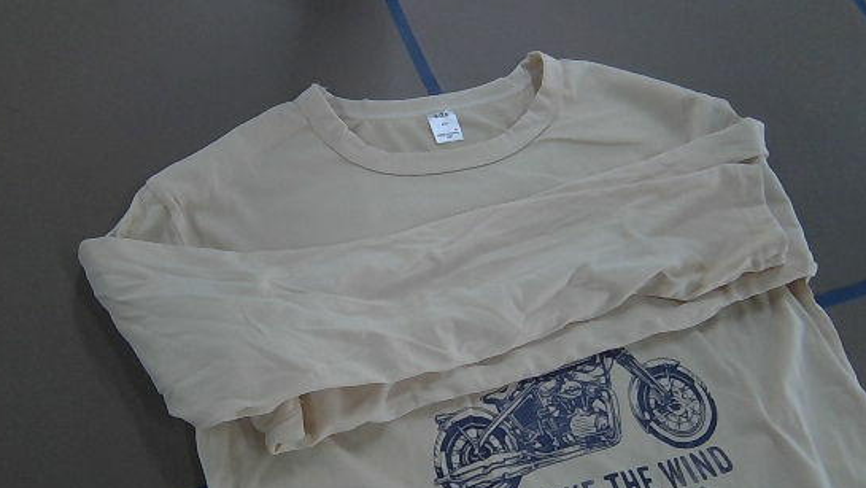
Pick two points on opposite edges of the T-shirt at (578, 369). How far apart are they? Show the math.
Real span ~ 41.7 cm
Edge pixels: (146, 369), (850, 369)
Span in the image = 850 - 146 = 704 px
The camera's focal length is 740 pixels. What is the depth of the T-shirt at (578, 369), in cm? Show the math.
Depth = focal length * real span / span in the image = 740 * 41.7 / 704 = 43.8 cm
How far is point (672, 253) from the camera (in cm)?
47.3
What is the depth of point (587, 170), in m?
0.512
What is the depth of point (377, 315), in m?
0.436
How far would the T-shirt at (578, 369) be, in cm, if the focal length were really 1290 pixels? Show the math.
Depth = focal length * real span / span in the image = 1290 * 41.7 / 704 = 76.4 cm
